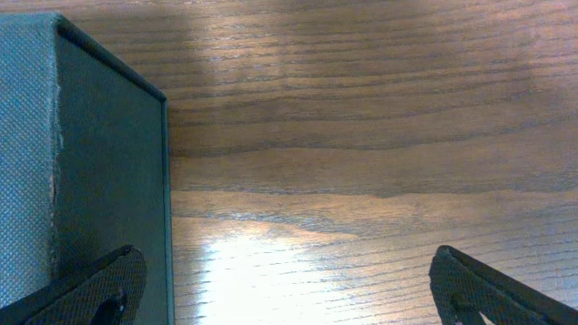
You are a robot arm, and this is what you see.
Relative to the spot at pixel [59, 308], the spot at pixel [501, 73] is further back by 10.6 centimetres.
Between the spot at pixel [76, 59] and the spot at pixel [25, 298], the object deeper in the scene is the spot at pixel [76, 59].
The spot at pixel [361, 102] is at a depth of 16.3 centimetres.
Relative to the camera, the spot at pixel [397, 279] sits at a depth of 15.7 centimetres.
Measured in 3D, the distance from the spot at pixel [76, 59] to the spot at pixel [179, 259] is 10.5 centimetres.
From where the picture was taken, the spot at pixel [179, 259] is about 15.4 centimetres away.
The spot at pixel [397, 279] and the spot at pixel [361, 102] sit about 9.7 centimetres from each other.
